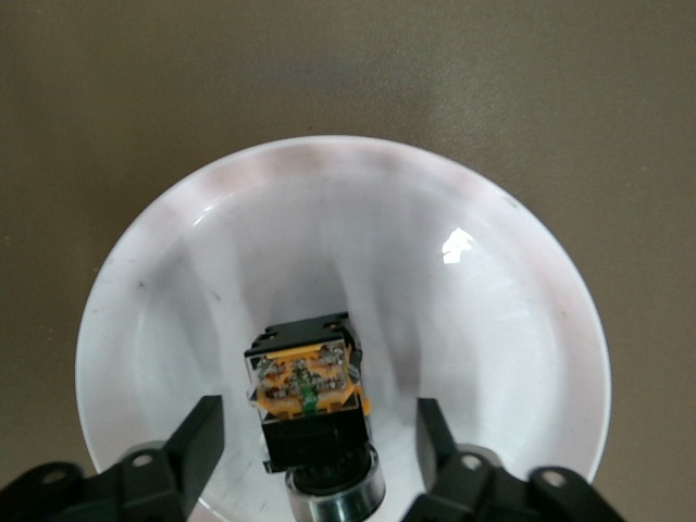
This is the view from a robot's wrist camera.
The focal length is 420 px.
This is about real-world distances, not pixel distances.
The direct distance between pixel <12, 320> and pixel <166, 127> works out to 10 cm.
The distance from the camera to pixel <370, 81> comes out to 14 cm.
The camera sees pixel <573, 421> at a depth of 15 cm.
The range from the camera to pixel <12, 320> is 17 cm.
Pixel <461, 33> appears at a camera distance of 14 cm.
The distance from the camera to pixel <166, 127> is 15 cm.
